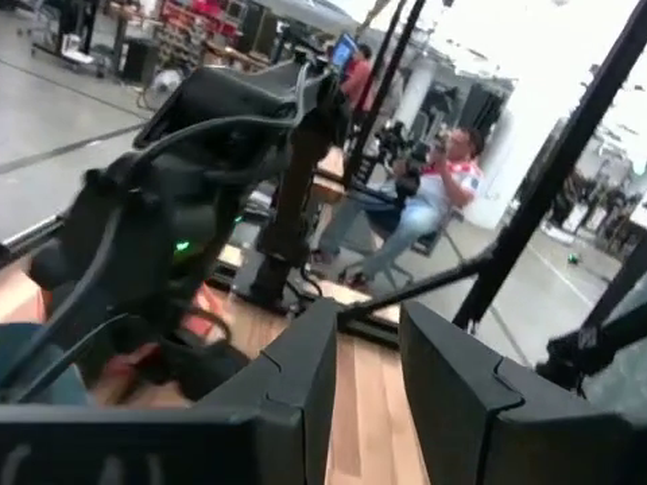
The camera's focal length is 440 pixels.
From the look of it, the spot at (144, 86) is 5369 millimetres from the camera.
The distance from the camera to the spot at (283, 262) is 776 millimetres.
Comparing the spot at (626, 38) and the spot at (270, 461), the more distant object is the spot at (626, 38).
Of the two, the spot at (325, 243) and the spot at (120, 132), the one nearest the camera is the spot at (325, 243).
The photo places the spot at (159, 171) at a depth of 237 millimetres.
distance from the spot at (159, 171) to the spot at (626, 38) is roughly 683 millimetres
